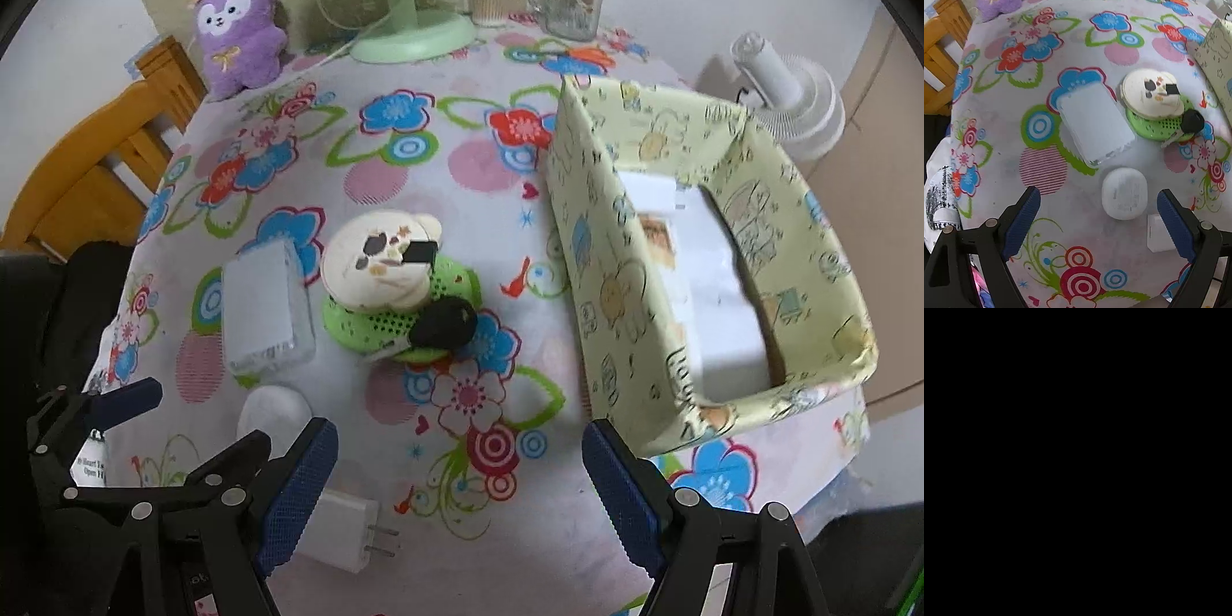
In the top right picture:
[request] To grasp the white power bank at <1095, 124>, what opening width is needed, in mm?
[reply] 55 millimetres.
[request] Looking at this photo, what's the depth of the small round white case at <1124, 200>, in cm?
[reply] 15.8 centimetres.
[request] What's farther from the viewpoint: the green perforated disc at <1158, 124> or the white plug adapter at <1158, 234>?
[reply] The green perforated disc.
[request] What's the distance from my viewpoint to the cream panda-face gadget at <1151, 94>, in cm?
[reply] 19.2 centimetres.
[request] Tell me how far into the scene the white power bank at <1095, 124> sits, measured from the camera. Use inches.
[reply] 6.6 inches.
